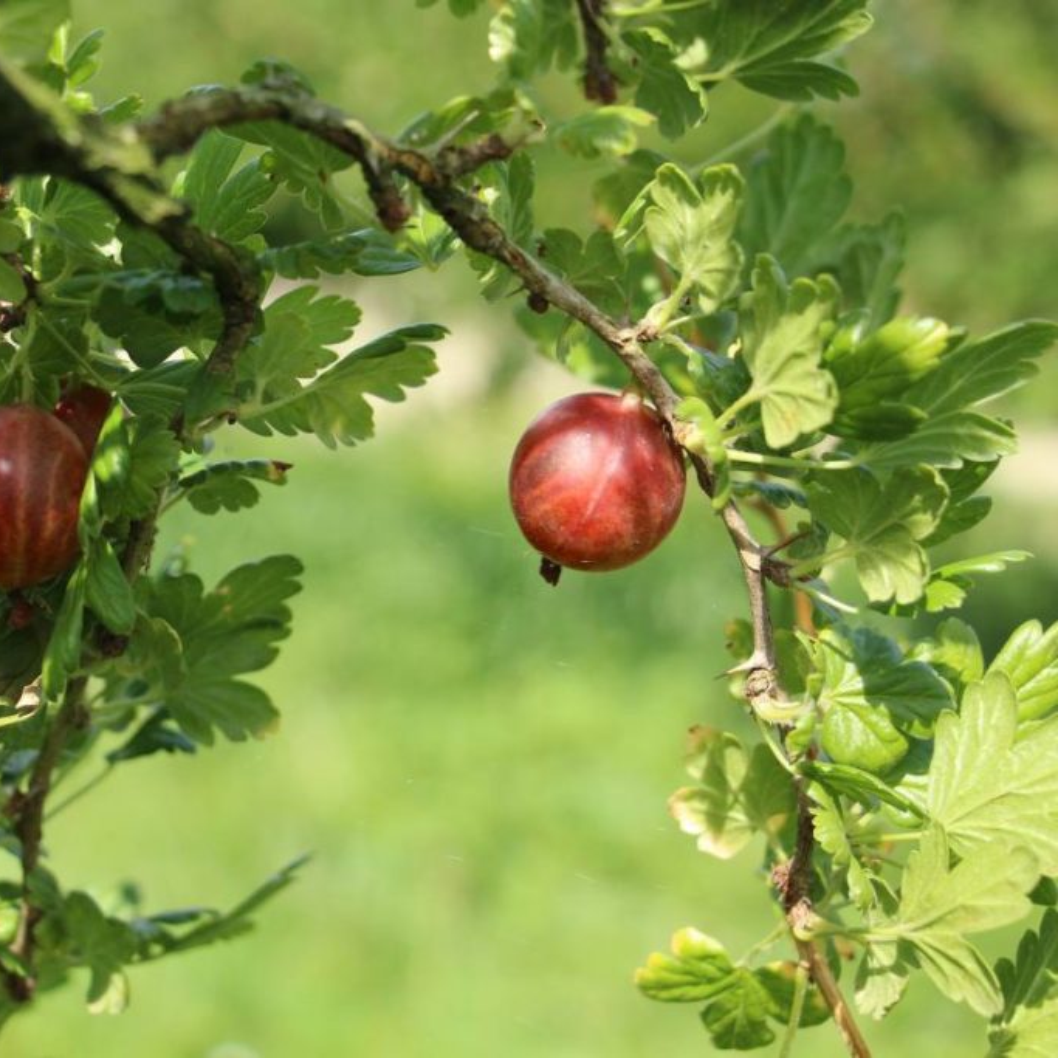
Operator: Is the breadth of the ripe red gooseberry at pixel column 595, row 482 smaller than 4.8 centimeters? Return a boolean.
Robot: true
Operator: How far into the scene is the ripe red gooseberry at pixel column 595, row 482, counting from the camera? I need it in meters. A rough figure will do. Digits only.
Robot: 0.27
